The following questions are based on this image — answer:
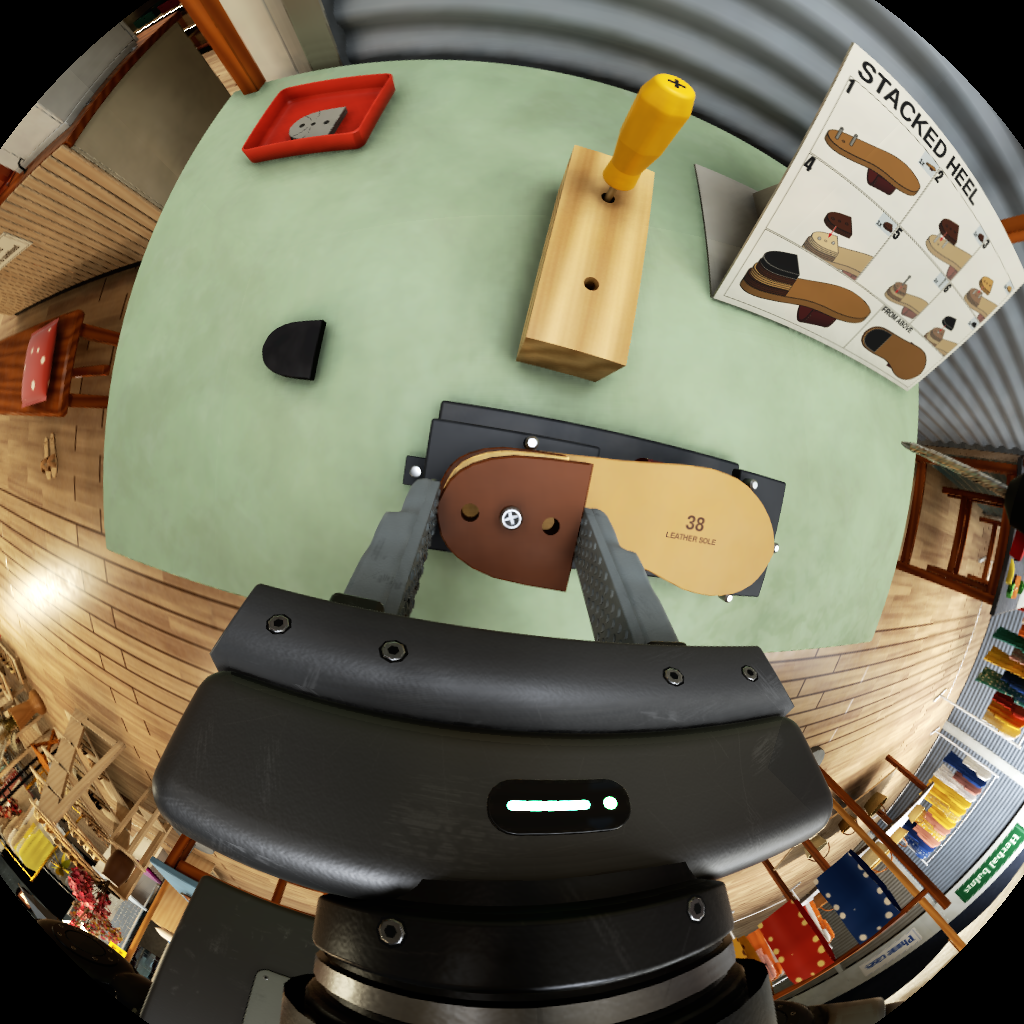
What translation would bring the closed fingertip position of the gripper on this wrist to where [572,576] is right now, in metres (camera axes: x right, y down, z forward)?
(0.055, 0.056, 0.178)

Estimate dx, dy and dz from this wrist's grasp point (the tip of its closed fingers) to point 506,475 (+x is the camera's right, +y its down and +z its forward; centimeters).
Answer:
(-0.1, -1.5, -1.0)

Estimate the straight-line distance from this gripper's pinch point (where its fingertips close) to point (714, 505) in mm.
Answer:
156

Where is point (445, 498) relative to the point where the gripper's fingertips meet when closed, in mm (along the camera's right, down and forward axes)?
(-24, -7, -10)

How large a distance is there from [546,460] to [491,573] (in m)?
0.049

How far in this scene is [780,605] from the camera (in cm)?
36.3

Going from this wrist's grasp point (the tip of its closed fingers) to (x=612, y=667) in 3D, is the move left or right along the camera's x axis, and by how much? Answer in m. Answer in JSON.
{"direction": "right", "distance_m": 0.019}

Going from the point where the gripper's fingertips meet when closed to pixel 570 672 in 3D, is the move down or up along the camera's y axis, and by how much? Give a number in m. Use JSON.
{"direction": "down", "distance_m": 0.026}

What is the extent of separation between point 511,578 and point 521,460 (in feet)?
0.154

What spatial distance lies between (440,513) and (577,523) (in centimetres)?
5.4

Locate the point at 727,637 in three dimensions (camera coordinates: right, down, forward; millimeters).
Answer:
(242, 141, 361)

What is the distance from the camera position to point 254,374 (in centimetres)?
27.5

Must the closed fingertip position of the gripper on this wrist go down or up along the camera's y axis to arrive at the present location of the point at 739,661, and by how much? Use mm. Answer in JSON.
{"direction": "down", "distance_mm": 31}

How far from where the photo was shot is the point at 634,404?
31.0 cm

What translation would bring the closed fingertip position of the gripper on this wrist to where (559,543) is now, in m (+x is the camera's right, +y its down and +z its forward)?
(0.020, 0.011, -0.003)

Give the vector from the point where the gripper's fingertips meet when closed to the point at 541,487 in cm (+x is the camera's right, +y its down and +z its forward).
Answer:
(1.3, -1.1, -0.8)

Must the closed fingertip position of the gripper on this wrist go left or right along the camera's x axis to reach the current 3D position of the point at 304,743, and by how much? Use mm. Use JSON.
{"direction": "left", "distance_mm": 25}

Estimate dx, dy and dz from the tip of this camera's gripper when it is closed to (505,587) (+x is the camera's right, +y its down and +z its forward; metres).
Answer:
(-0.004, 0.065, 0.174)

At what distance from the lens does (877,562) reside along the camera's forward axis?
37.7 centimetres

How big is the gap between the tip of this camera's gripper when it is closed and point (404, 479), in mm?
173
